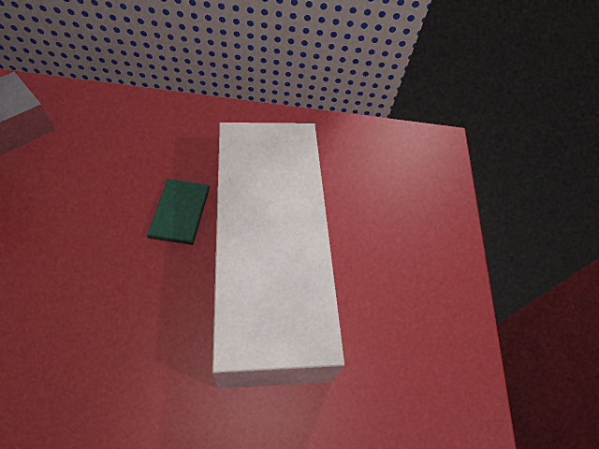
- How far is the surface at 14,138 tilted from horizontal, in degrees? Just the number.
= 90
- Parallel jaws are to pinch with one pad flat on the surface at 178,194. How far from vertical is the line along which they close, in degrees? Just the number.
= 0
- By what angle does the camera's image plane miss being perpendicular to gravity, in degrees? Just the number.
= 31
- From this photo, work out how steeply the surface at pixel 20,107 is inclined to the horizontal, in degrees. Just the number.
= 1
